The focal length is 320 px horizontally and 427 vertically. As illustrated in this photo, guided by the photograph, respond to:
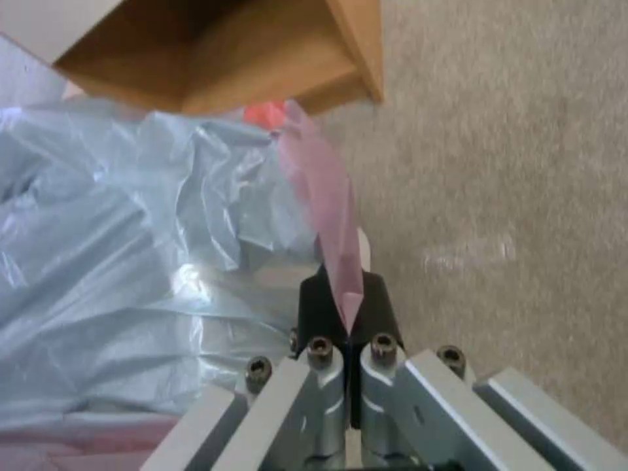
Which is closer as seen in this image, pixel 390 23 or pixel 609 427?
pixel 609 427

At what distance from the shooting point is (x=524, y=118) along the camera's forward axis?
388 mm

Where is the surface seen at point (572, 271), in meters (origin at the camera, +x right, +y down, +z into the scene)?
(0.276, 0.027, 0.337)

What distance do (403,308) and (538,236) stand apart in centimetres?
16.5

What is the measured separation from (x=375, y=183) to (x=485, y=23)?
0.22m

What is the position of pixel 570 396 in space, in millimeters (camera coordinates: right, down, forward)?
(259, 120, 319)

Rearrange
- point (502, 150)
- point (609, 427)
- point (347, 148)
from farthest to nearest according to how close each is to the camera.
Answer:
point (347, 148) > point (502, 150) > point (609, 427)

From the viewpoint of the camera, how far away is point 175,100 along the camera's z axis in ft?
2.08

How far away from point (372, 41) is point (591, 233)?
0.33 metres

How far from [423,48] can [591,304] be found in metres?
0.33

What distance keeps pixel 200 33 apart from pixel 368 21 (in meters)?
0.38

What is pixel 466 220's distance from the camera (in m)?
0.40

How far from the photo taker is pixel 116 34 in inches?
21.12

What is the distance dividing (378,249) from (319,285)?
33.8cm

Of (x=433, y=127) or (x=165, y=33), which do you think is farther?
(x=165, y=33)

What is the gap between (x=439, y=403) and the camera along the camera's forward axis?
70mm

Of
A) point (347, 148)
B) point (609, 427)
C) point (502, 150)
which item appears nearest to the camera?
point (609, 427)

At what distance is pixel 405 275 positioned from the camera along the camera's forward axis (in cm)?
42.0

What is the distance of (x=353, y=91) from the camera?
1.642ft

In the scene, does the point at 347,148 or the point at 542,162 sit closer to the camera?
the point at 542,162

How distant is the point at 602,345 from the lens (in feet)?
1.03

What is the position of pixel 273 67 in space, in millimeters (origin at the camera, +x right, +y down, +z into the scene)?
(-71, -217, 534)

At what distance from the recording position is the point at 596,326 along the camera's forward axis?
320mm
